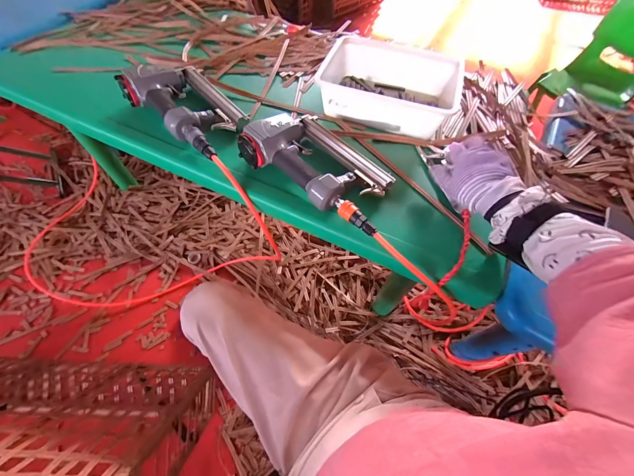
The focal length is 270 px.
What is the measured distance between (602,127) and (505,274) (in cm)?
44.1

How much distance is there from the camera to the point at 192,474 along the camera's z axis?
622 millimetres

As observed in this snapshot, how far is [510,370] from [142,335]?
3.515 ft

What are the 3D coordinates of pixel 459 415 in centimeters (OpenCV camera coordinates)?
(11.6, 14.4, 21.6)

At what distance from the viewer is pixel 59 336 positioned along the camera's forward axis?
78.1cm

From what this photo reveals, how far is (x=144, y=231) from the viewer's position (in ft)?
3.11

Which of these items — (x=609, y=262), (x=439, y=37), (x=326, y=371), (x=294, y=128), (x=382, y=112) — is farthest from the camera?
(x=439, y=37)

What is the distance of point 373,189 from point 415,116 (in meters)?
0.19

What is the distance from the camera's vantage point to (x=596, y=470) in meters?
0.12

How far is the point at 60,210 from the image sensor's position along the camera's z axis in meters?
1.02

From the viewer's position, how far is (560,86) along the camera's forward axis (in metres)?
1.00

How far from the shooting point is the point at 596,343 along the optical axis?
0.19 metres

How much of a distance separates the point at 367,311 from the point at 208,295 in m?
0.54

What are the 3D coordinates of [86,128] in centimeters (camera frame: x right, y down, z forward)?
(-46.9, -22.3, 54.3)

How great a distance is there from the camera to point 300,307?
0.82 m

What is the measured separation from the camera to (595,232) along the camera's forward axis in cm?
27.5

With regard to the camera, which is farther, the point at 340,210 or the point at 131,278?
the point at 131,278

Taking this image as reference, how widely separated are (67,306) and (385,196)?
3.296 ft

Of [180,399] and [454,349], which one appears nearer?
[180,399]

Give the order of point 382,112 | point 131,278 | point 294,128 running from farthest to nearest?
point 131,278 → point 382,112 → point 294,128

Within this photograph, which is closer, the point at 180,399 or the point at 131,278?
the point at 180,399

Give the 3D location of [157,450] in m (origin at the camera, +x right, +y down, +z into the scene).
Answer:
(-0.262, 0.350, 0.440)

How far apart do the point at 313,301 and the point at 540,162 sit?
2.087ft
